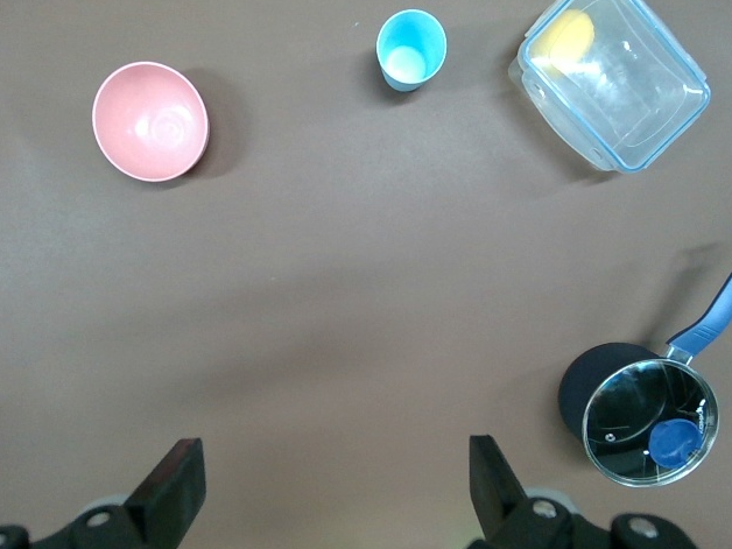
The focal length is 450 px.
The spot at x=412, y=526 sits 67.1 cm from the camera.
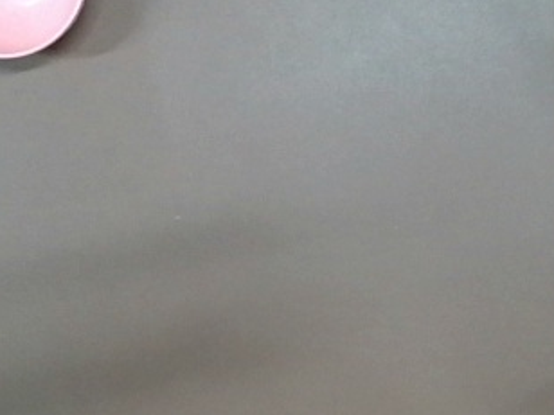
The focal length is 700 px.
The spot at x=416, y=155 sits 59.6 cm from the camera.
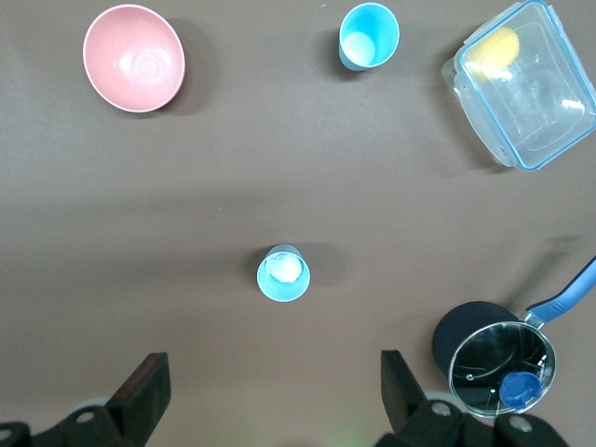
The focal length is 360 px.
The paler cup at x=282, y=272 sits 58.2 cm from the camera.
